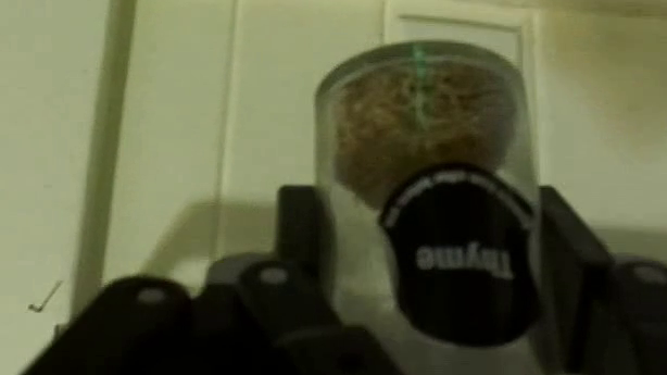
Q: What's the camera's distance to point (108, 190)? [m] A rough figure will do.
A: About 0.39 meters
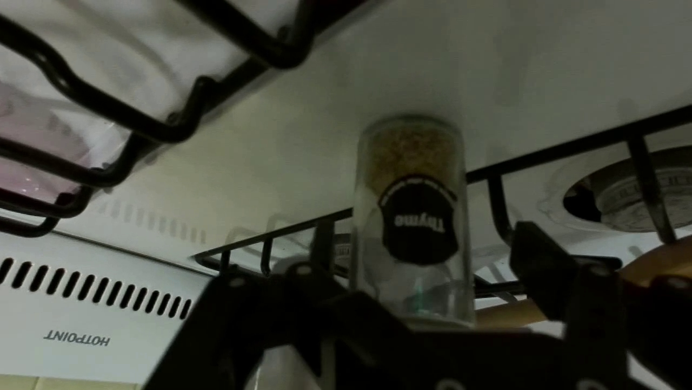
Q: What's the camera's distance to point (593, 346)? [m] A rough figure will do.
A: About 0.08 meters
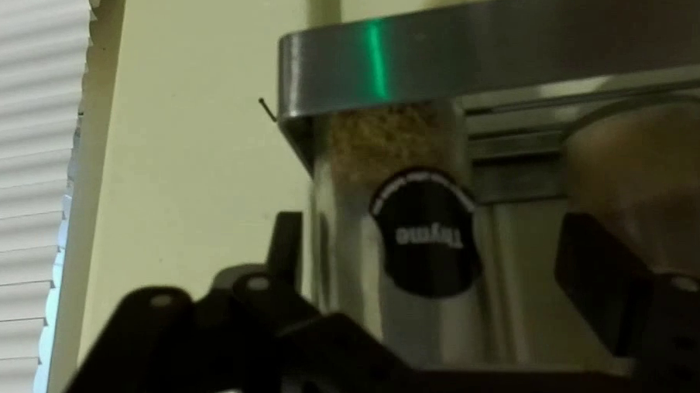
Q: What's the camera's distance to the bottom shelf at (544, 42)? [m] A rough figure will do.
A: About 0.13 meters
